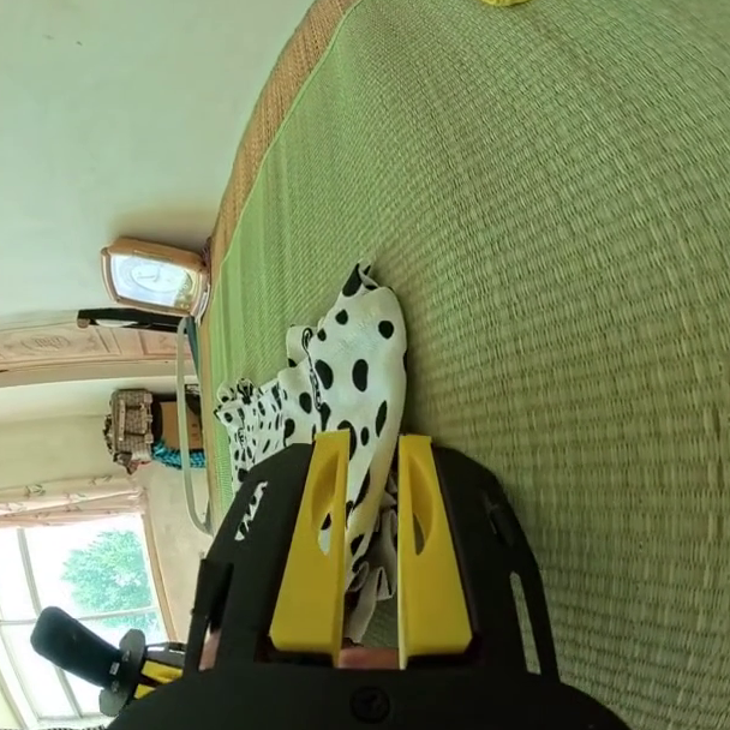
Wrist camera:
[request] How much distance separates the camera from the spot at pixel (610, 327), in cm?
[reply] ~9.1 cm.
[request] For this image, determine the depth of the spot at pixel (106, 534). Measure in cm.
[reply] ~224.4 cm.
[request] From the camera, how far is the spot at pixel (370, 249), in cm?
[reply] ~21.6 cm.
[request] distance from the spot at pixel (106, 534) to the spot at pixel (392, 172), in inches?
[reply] ~137.3 in.
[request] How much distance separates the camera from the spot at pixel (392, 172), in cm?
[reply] ~19.9 cm.
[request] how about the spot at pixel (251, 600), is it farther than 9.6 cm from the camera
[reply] No.
